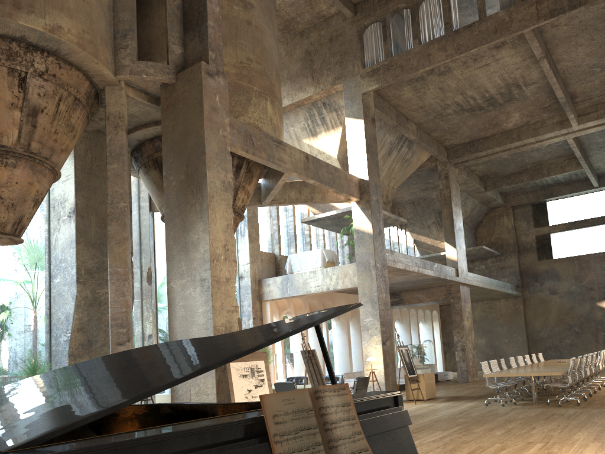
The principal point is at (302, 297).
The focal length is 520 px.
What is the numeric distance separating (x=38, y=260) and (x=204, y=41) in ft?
125

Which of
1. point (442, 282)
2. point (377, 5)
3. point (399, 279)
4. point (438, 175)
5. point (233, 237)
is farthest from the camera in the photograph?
point (438, 175)

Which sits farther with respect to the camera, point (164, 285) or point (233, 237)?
point (164, 285)

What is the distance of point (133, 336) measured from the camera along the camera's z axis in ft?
140

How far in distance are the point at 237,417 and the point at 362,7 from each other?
16.3m

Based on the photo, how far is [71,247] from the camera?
1043cm

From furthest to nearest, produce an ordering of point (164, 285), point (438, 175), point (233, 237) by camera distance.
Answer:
point (164, 285), point (438, 175), point (233, 237)

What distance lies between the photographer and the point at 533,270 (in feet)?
90.8

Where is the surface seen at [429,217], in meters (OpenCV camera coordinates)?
(6.54, -4.08, 26.67)

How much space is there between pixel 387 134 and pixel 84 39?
12.1 metres

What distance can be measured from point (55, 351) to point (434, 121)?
47.4ft

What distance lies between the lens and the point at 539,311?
27390 mm

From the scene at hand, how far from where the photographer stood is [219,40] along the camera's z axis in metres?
9.19

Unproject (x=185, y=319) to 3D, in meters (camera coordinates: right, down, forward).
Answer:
(-1.96, 0.37, 8.66)

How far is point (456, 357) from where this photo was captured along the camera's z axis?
2024cm

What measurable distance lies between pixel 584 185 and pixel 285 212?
3604 cm

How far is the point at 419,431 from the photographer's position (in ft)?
29.8

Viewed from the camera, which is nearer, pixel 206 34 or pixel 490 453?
pixel 490 453

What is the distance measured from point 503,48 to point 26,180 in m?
12.4

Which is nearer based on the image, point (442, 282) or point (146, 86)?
point (146, 86)

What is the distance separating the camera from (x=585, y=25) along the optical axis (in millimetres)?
13272

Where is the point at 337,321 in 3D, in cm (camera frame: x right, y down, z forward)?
(142, 99, 2129)

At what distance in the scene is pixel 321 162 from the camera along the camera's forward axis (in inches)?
520
